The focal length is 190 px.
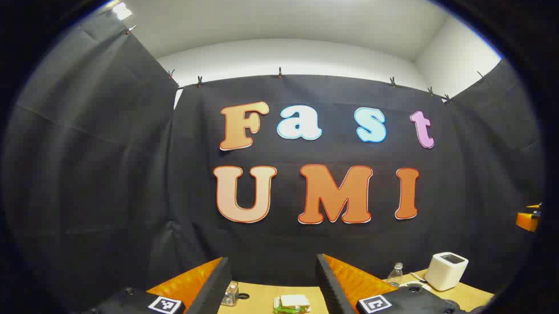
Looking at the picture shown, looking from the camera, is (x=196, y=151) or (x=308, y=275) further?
(x=196, y=151)

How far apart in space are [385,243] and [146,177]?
128.6cm

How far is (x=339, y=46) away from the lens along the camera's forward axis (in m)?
2.099

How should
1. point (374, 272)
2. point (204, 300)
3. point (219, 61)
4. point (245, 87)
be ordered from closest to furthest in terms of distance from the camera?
point (204, 300), point (374, 272), point (245, 87), point (219, 61)

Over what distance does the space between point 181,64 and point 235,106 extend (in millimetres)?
2380

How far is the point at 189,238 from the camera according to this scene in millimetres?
827

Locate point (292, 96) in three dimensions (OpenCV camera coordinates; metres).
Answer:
(0.086, -0.432, 1.084)

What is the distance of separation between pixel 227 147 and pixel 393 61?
269.9cm

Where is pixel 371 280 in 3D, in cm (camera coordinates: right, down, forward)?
(6.3, 8.9, 8.1)

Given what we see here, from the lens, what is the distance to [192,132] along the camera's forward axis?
104.6 centimetres

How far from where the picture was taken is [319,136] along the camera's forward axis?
0.961m

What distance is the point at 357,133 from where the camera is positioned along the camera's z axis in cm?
93.9

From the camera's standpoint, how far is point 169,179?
0.882 metres

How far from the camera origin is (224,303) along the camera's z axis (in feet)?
1.467

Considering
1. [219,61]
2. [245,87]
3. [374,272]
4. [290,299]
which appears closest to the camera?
[290,299]

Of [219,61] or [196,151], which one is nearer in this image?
[196,151]

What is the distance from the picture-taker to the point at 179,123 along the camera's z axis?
1.034 meters

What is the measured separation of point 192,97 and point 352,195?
4.086 feet

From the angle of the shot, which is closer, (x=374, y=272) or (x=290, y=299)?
(x=290, y=299)

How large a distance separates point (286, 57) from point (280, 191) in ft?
7.120

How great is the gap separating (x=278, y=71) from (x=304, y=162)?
0.822 meters

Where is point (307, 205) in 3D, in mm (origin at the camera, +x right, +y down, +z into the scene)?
(135, 263, 839)

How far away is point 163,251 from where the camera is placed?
660 mm
